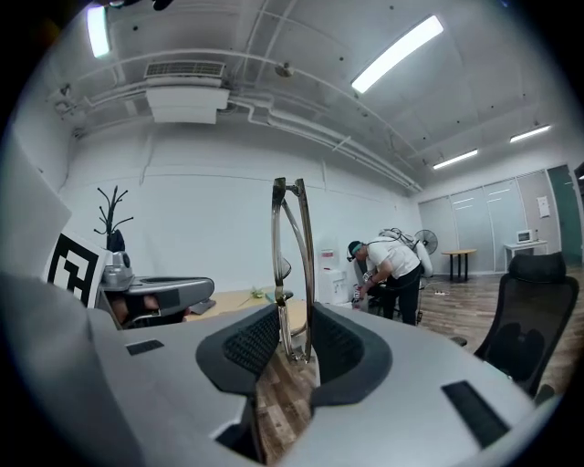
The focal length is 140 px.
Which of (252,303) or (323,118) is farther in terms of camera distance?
(323,118)

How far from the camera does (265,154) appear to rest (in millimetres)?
2186

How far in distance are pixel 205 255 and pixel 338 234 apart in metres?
2.14

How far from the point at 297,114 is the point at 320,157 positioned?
3.291 feet

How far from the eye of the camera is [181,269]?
1439 mm

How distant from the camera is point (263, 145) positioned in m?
2.20

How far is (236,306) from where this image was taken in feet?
3.49

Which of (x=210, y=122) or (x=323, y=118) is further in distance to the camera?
(x=323, y=118)

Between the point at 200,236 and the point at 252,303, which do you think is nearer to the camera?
the point at 252,303

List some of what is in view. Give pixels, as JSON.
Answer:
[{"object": "glasses", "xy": [292, 265]}]

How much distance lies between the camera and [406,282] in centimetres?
120.5

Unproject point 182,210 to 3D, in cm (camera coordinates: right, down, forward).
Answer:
(-148.7, -30.9, 155.4)

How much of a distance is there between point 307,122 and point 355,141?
1014mm

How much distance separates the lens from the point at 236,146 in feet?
6.56

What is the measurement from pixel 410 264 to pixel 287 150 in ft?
8.49

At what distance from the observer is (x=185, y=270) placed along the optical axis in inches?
57.53

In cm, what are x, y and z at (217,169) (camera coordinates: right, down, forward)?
(-113.5, -96.6, 182.7)

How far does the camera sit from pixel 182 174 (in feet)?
5.27
